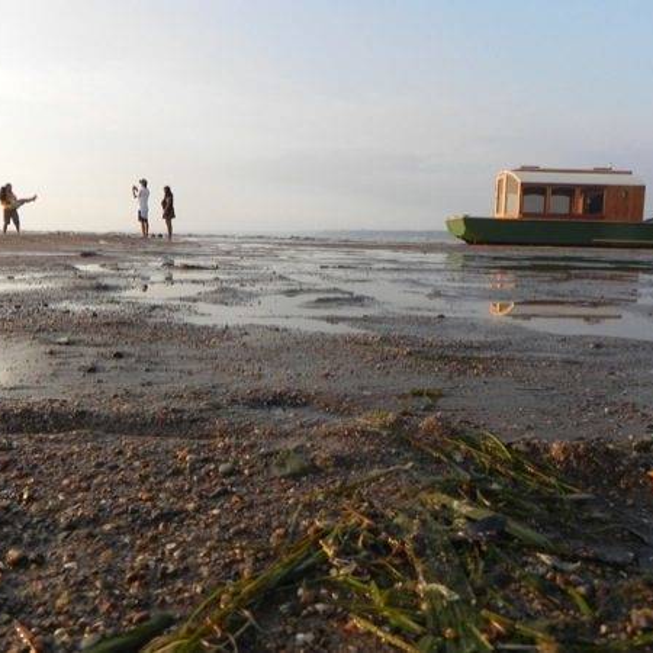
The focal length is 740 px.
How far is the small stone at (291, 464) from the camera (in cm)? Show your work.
Edge pixels: (272, 465), (314, 465)
True size ~ 14.9 cm
Size in pixels = 314 - 272 = 42 px
Depth = focal length * true size / size in pixels = 740 * 14.9 / 42 = 262.5 cm
